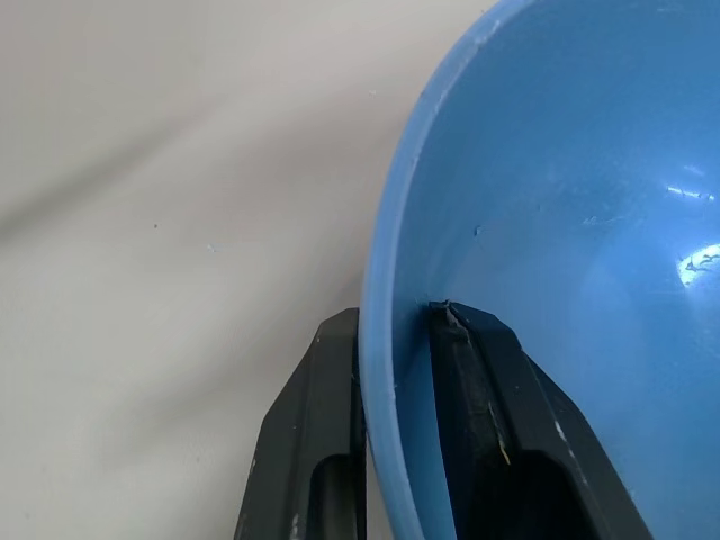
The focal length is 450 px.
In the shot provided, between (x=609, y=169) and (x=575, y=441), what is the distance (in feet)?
0.277

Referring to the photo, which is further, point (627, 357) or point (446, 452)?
point (627, 357)

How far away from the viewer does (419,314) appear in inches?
3.62

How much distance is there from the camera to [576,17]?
0.259 ft

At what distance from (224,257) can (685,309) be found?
12.6 centimetres

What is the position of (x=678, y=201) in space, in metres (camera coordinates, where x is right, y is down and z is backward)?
(0.090, -0.019, -0.121)

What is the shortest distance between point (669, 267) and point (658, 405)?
3.7 cm

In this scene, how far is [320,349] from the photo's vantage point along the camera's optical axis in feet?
0.233

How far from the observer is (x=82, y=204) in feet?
0.385

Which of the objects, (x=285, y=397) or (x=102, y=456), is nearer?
(x=285, y=397)

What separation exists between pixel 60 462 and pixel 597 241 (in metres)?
0.143

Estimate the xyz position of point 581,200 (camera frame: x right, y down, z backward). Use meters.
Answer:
(0.060, -0.018, -0.117)

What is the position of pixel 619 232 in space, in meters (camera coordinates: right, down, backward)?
(0.072, -0.010, -0.119)

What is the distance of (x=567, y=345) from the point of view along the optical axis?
0.366ft

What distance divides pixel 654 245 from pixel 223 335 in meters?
0.118

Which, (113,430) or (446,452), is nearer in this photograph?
(446,452)

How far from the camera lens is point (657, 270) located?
0.391 feet

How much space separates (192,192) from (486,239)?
0.079 m

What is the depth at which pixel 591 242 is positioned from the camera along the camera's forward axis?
117 mm

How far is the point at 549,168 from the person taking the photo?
0.111 m

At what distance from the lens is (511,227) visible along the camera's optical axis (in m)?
0.113
